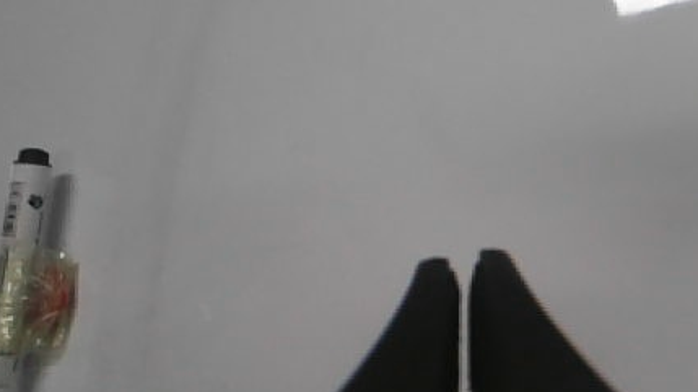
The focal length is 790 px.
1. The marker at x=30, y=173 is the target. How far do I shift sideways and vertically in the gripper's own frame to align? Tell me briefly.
Move 18.8 cm to the left and 8.3 cm down.
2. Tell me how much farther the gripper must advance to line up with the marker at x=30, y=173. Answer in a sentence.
Ignoring sideways offset, the marker is ahead of the fingertips along the tool axis by 22.1 cm.
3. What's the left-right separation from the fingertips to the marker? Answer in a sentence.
With respect to the gripper tips, the lateral displacement of the marker is 18.8 cm to the left.
